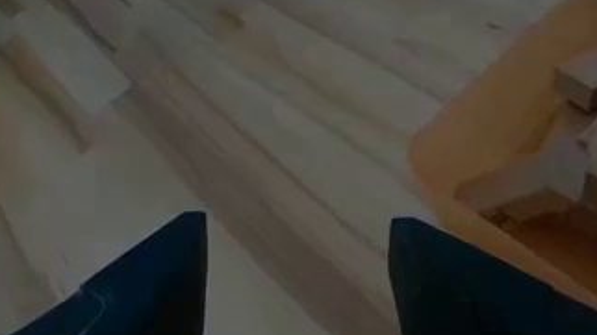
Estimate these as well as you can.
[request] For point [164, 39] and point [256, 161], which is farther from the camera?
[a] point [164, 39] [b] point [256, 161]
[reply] [a]
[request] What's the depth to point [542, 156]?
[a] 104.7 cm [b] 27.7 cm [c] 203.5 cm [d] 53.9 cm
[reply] [b]
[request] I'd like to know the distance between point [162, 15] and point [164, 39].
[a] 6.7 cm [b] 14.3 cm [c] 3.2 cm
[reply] [c]
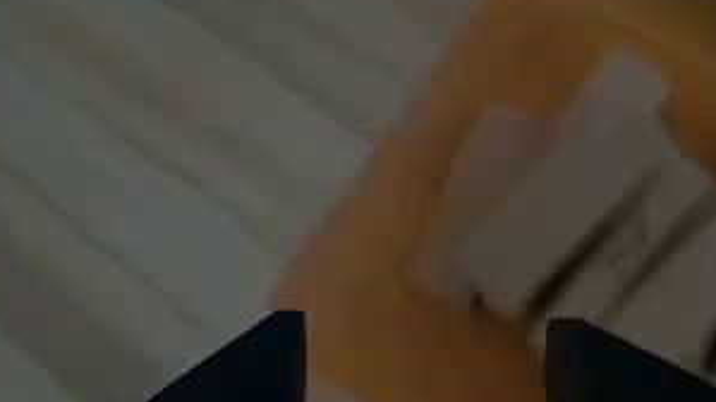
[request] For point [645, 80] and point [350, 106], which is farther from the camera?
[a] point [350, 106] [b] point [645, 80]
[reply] [a]
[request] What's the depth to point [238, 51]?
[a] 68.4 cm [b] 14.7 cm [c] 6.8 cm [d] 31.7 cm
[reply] [d]
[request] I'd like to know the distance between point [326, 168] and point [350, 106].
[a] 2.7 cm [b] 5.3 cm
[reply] [a]
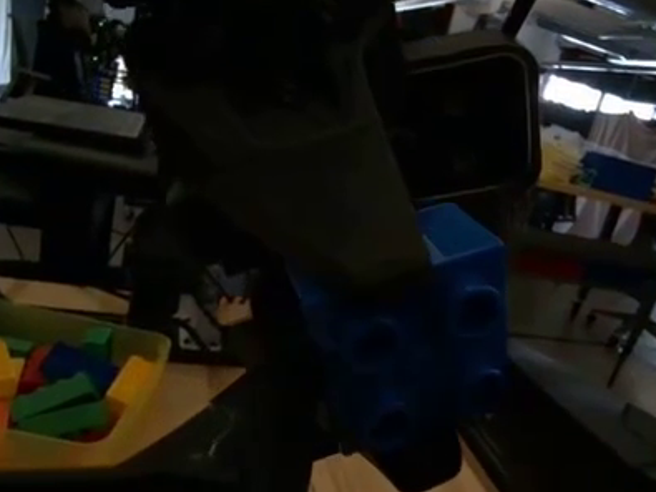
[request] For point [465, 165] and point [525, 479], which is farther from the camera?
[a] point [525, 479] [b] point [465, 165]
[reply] [b]
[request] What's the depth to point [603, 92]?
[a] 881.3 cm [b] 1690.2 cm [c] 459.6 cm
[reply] [c]
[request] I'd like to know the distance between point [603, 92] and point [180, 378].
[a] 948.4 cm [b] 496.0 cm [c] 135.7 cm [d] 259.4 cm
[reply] [b]
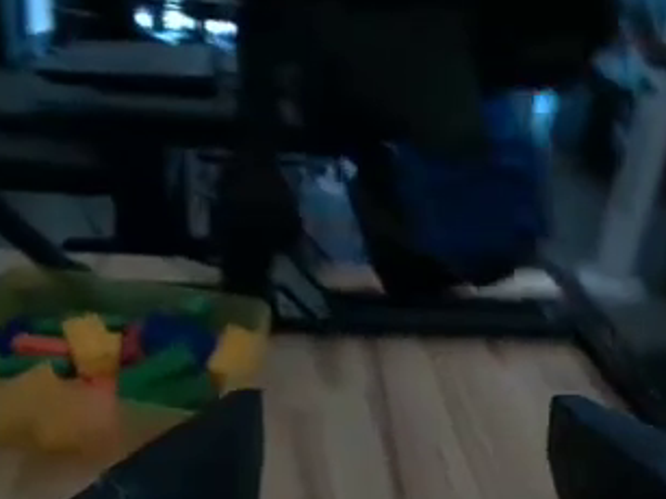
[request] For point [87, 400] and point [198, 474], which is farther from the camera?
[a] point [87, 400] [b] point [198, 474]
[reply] [a]
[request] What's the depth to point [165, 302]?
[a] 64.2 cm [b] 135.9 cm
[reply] [a]
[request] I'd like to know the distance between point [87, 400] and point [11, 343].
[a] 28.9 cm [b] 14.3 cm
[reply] [b]
